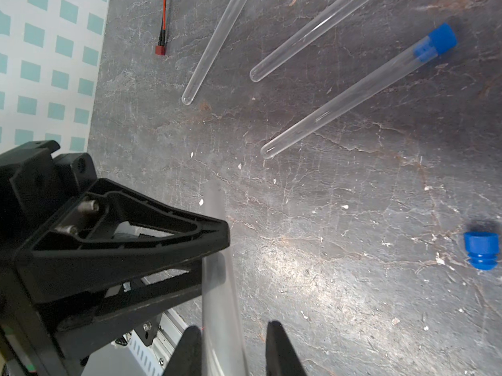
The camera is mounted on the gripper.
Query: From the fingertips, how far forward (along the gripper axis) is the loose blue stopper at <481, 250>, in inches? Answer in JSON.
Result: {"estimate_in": 2.8}
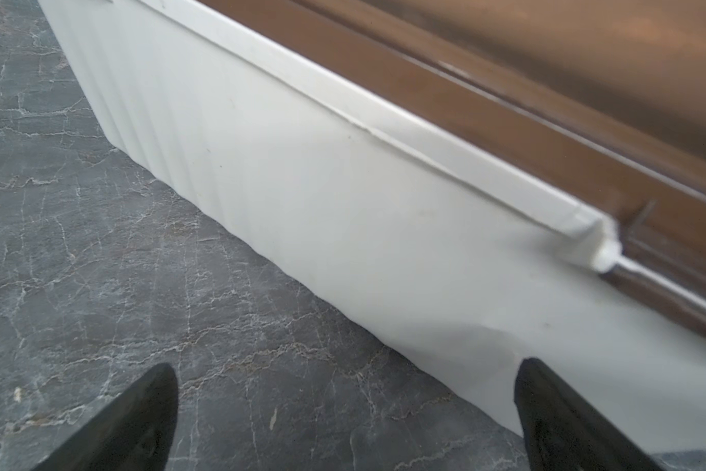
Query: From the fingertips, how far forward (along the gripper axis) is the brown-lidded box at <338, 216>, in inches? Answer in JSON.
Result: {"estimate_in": 1.8}
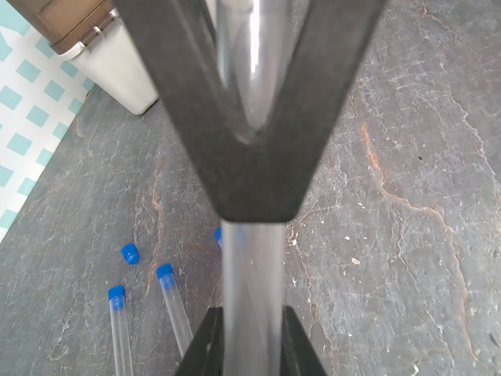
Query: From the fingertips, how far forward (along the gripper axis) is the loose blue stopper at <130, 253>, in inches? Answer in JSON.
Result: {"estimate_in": 6.8}
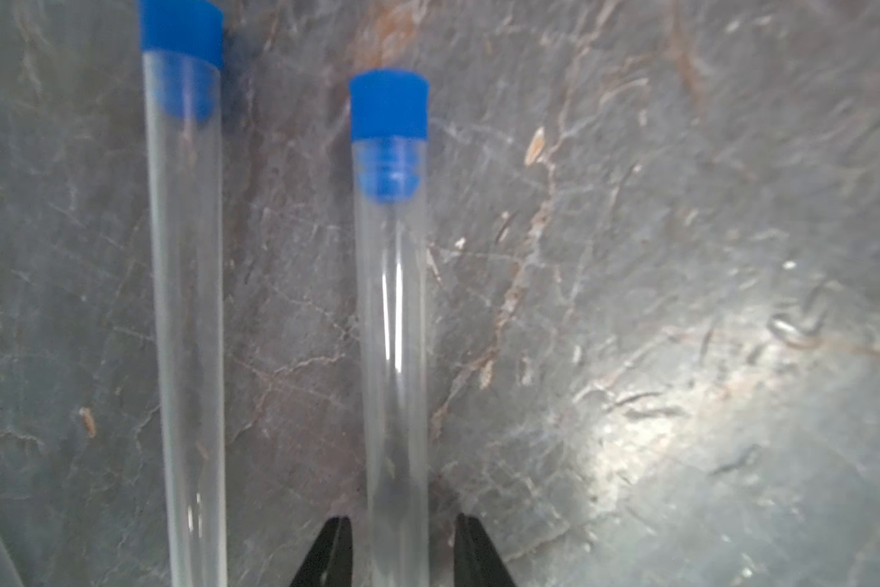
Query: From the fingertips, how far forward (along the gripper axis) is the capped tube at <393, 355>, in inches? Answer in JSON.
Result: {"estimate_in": 0.7}
